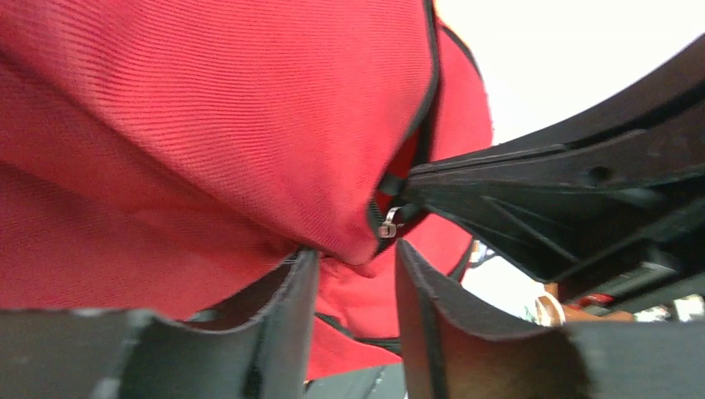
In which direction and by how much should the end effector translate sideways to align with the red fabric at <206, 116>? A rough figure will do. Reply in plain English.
Roughly 47 millimeters to the left for the red fabric at <206, 116>.

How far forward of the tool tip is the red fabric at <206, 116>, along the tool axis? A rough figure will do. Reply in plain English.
Approx. 12 millimeters.

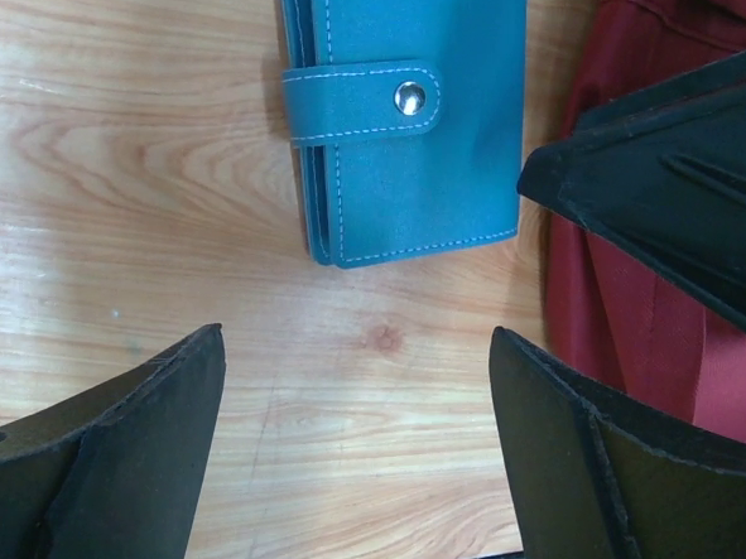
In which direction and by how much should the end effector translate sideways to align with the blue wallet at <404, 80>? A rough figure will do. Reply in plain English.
Roughly 14 millimeters to the right for the blue wallet at <404, 80>.

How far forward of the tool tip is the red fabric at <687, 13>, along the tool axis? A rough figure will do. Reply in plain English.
Approx. 103 millimeters.

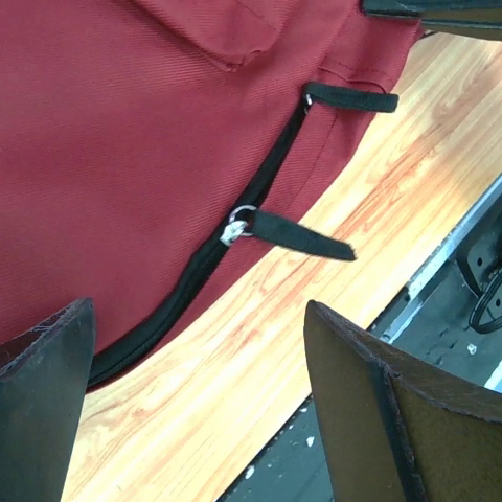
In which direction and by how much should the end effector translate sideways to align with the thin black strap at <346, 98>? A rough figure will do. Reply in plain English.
Roughly 70 millimeters to the right for the thin black strap at <346, 98>.

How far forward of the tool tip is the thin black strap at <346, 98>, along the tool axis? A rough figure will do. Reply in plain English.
Approx. 115 millimeters.

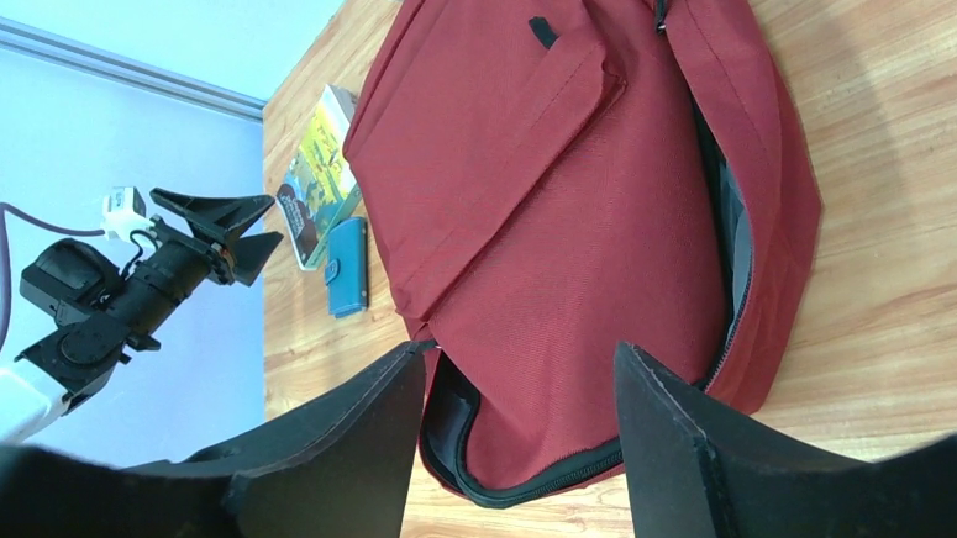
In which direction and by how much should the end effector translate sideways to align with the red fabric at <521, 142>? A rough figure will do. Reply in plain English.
Roughly 7 millimeters to the right for the red fabric at <521, 142>.

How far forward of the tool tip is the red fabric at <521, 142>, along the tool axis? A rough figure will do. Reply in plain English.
Approx. 196 millimeters.

